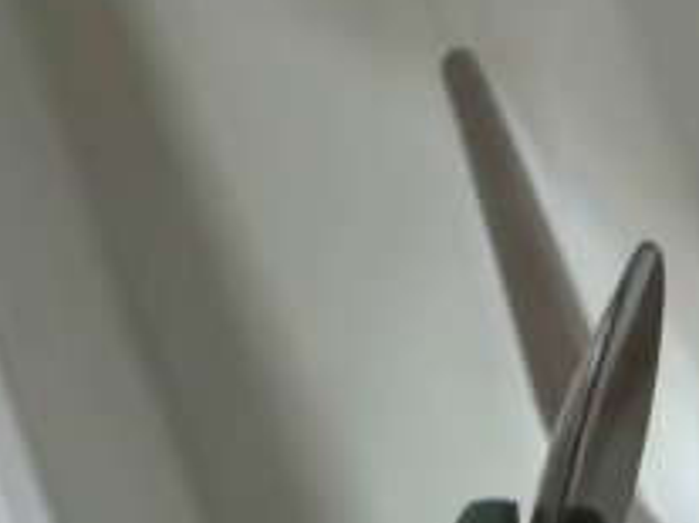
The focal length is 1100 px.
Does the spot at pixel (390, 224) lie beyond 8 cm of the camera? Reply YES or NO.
YES.

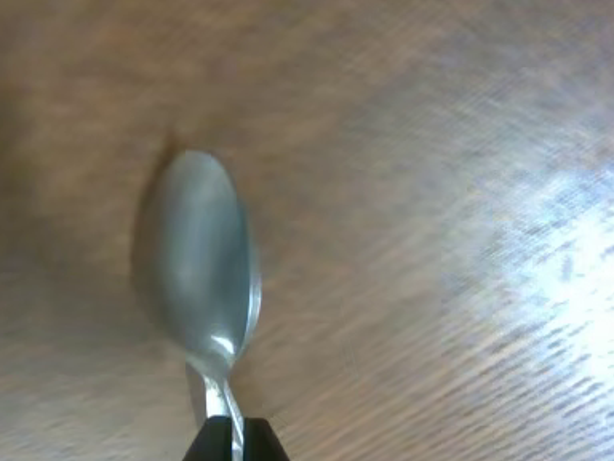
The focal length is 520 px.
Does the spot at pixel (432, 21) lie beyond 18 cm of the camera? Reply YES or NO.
NO.

